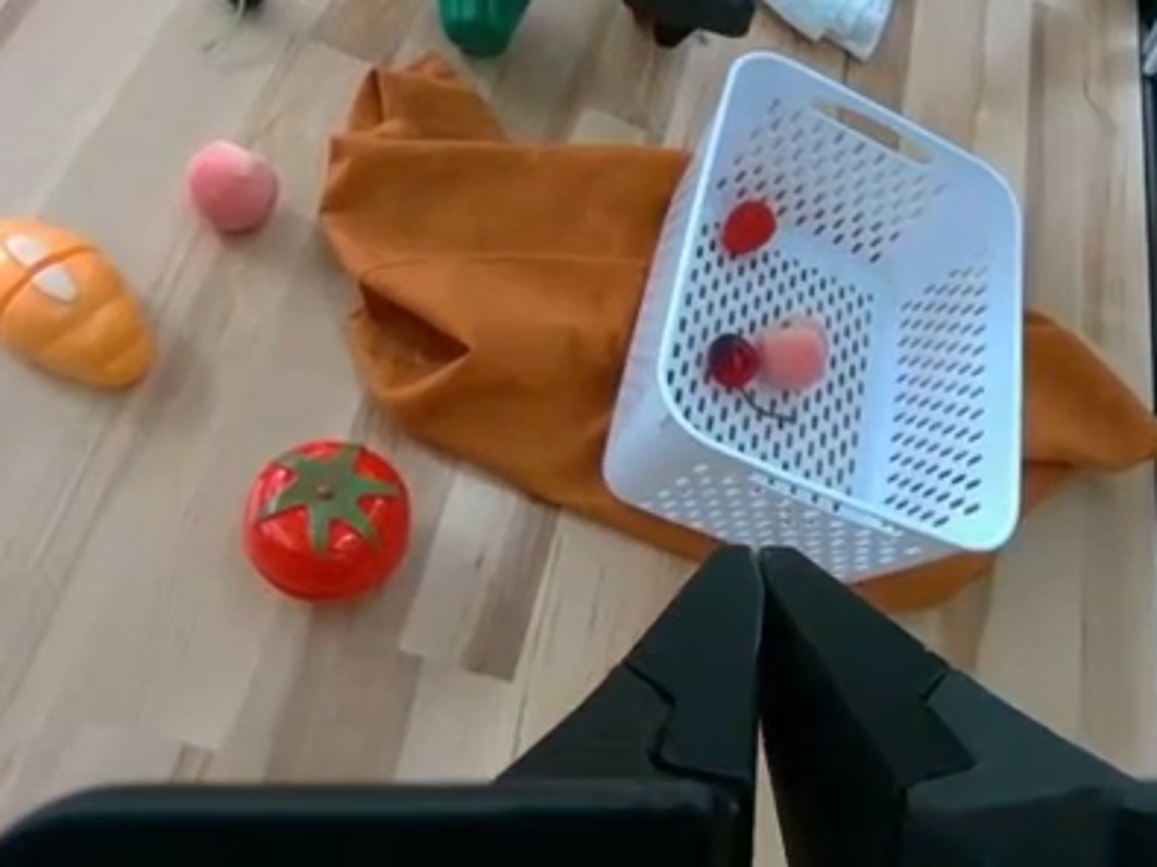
> Relative to the white basket @ (924,434), how far left/right, up/down and forward/back is the tomato @ (332,508), using the camera's directions? Measure in cm.
22.1 centimeters left / 2.3 centimeters down / 11.5 centimeters back
> Looking at this image, is the tomato @ (332,508) narrow enough for a gripper whose fingers open to 3 centimeters? Yes or no?
no
